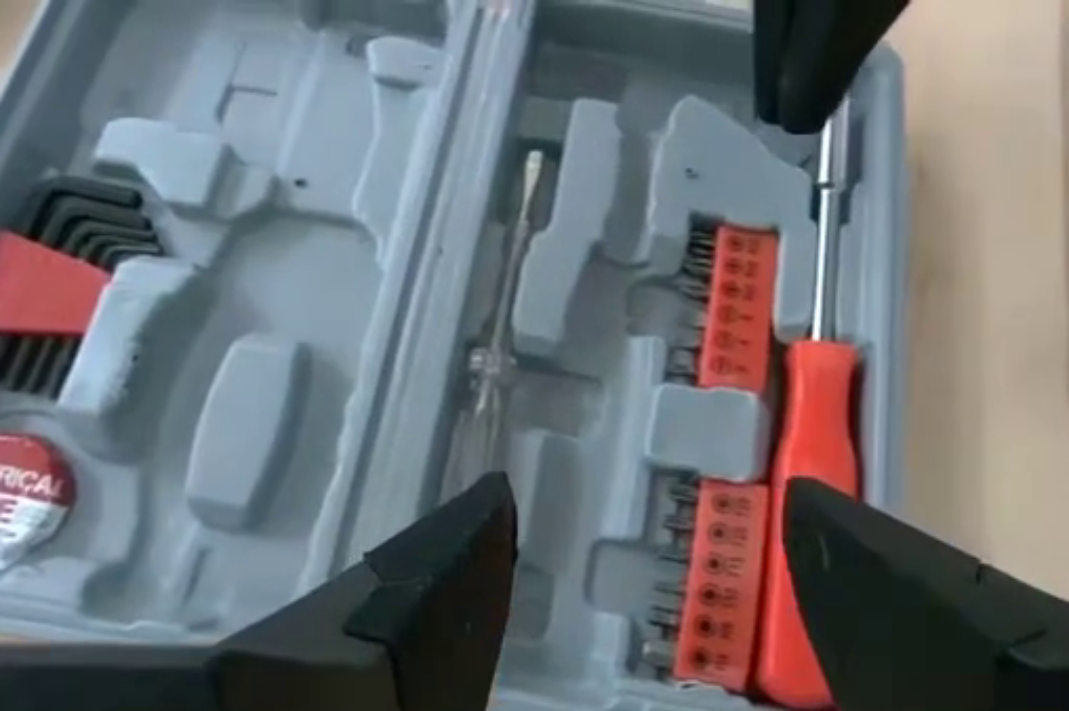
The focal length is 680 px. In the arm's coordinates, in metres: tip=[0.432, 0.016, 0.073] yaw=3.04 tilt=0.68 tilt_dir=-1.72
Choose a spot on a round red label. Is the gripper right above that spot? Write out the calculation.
Round red label: at (7, 480)
Spot straight below the gripper: (627, 546)
Gap right in the picture ≈ -0.161 m
Gap up in the picture ≈ 0.017 m
Picture right, in the arm's axes = (cos(yaw), sin(yaw)) = (cos(3.04), sin(3.04)) = (-0.995, 0.101)
Picture up, in the arm's axes = (-sin(yaw), cos(yaw)) = (-0.101, -0.995)
Move = gap right × picture right + gap up × picture up = -0.161 × (-0.995, 0.101) + 0.017 × (-0.101, -0.995) = (0.158, -0.033) m
New position = tip + move = (0.432, 0.016) + (0.158, -0.033) = (0.590, -0.017) m
Length of the move = √(0.158² + (-0.033)²) = 0.161 m
Lined up (within 0.02 m)? 0.161 ≥ 0.02, so no
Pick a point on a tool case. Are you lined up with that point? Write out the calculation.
Tool case: at (249, 150)
Spot straight below the gripper: (627, 546)
Gap right in the picture ≈ -0.115 m
Gap up in the picture ≈ 0.119 m
Picture right, in the arm's axes = (cos(yaw), sin(yaw)) = (cos(3.04), sin(3.04)) = (-0.995, 0.101)
Picture up, in the arm's axes = (-sin(yaw), cos(yaw)) = (-0.101, -0.995)
Move = gap right × picture right + gap up × picture up = -0.115 × (-0.995, 0.101) + 0.119 × (-0.101, -0.995) = (0.102, -0.130) m
New position = tip + move = (0.432, 0.016) + (0.102, -0.130) = (0.534, -0.114) m
Length of the move = √(0.102² + (-0.130)²) = 0.165 m
Lined up (within 0.02 m)? 0.165 ≥ 0.02, so no
